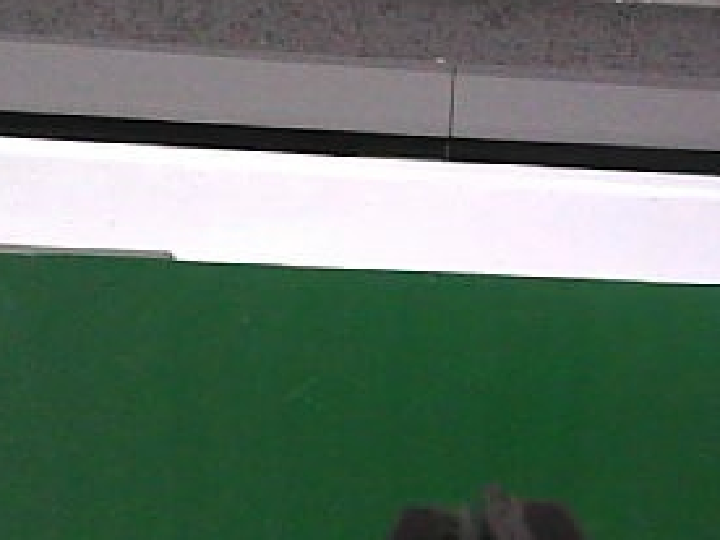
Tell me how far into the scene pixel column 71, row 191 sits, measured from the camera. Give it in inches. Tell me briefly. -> Pixel column 71, row 191 appears at a camera distance of 24.6 in.
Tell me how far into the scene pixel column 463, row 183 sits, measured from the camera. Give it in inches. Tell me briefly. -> Pixel column 463, row 183 appears at a camera distance of 25.0 in.
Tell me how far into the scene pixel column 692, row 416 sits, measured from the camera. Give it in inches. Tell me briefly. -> Pixel column 692, row 416 appears at a camera distance of 16.1 in.
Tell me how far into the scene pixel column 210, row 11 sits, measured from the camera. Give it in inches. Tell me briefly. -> Pixel column 210, row 11 appears at a camera distance of 24.0 in.
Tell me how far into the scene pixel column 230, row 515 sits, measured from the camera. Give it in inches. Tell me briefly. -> Pixel column 230, row 515 appears at a camera distance of 14.9 in.
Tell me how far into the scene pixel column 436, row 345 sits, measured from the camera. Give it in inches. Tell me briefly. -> Pixel column 436, row 345 appears at a camera distance of 17.1 in.
